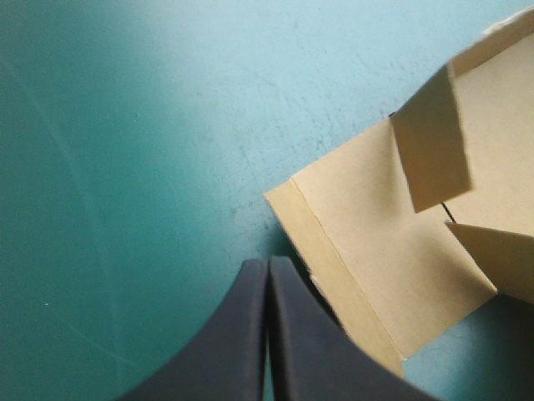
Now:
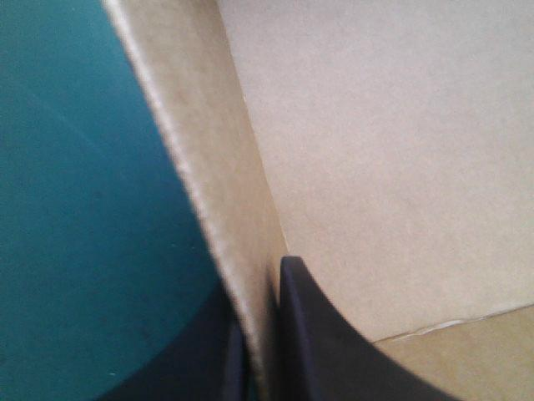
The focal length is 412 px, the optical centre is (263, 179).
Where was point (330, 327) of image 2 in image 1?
on the gripper
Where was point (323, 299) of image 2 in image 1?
on the gripper
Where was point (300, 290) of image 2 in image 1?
on the gripper
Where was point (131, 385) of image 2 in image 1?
on the gripper
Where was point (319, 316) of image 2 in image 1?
on the gripper
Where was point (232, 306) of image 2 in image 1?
on the gripper
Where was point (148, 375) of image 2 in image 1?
on the gripper
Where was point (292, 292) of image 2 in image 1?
on the gripper
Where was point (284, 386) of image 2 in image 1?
on the gripper
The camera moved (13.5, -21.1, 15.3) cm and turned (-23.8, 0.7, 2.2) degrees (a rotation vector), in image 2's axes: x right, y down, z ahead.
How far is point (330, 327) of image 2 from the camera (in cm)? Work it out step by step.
In image 1: it moves with the camera, so can't triangulate
Depth by eye: about 8.1 cm
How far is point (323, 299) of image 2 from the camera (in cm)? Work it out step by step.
In image 1: it moves with the camera, so can't triangulate
Depth by eye: about 9.1 cm
